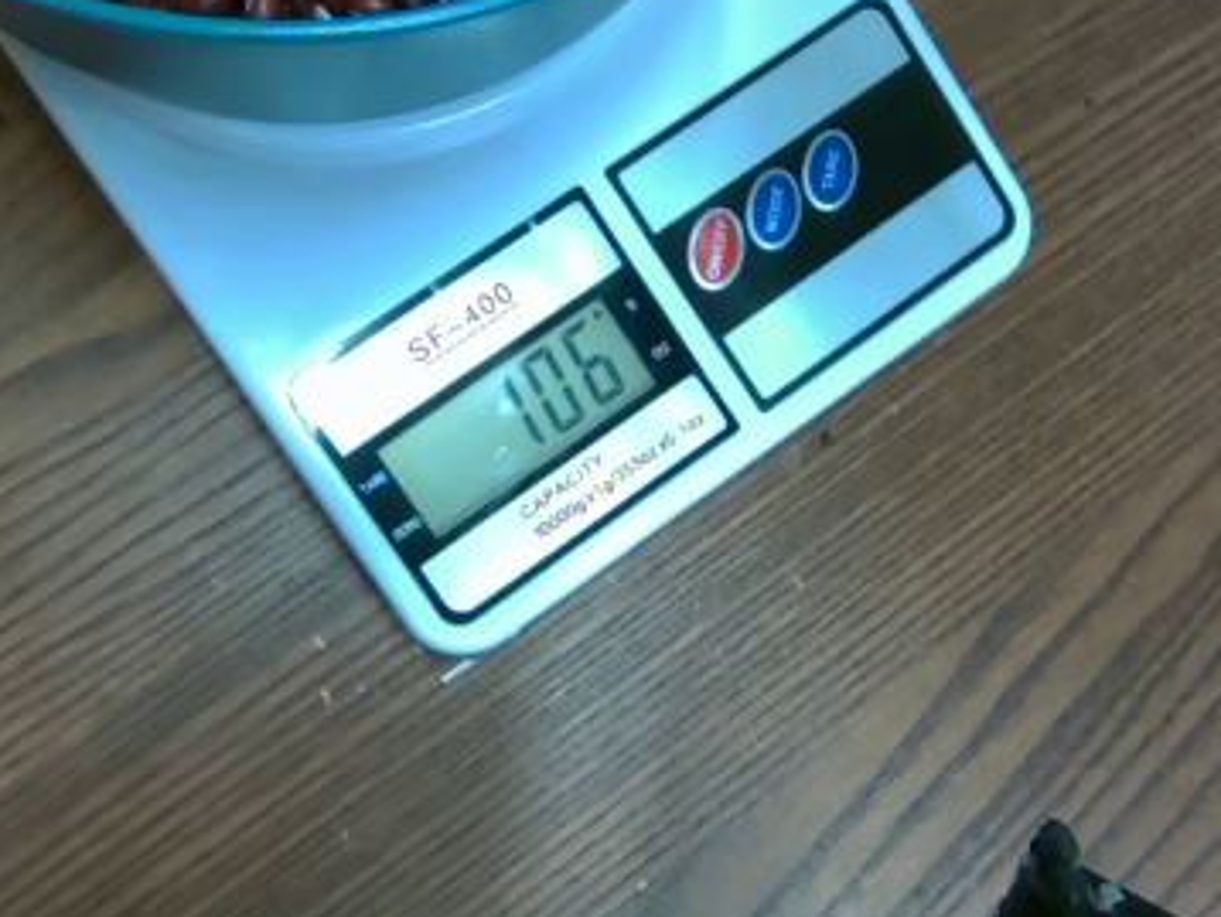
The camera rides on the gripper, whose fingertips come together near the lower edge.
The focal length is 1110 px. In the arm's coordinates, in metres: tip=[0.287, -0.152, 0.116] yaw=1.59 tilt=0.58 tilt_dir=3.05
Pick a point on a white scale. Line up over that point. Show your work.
White scale: at (540, 291)
Where the gripper would land: (439, 762)
Gap right in the image ~ 0.018 m
Gap up in the image ~ 0.090 m
Image right, in the arm's axes = (cos(yaw), sin(yaw)) = (cos(1.59), sin(1.59)) = (-0.019, 1.000)
Image up, in the arm's axes = (-sin(yaw), cos(yaw)) = (-1.000, -0.019)
Move = gap right * image right + gap up * image up = 0.018 * (-0.019, 1.000) + 0.090 * (-1.000, -0.019) = (-0.090, 0.016) m
Goal = tip + move = (0.287, -0.152) + (-0.090, 0.016) = (0.197, -0.136) m
Length of the move = sqrt((-0.090)**2 + 0.016**2) = 0.091 m
Lined up to begin with (within 0.02 m)? 0.091 >= 0.02, so no
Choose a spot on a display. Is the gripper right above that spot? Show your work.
Display: at (540, 400)
Where the gripper would land: (439, 762)
Gap right in the image ~ 0.018 m
Gap up in the image ~ 0.070 m
Image right, in the arm's axes = (cos(yaw), sin(yaw)) = (cos(1.59), sin(1.59)) = (-0.019, 1.000)
Image up, in the arm's axes = (-sin(yaw), cos(yaw)) = (-1.000, -0.019)
Move = gap right * image right + gap up * image up = 0.018 * (-0.019, 1.000) + 0.070 * (-1.000, -0.019) = (-0.070, 0.017) m
Goal = tip + move = (0.287, -0.152) + (-0.070, 0.017) = (0.217, -0.135) m
Length of the move = sqrt((-0.070)**2 + 0.017**2) = 0.072 m
Lined up (within 0.02 m)? 0.072 >= 0.02, so no
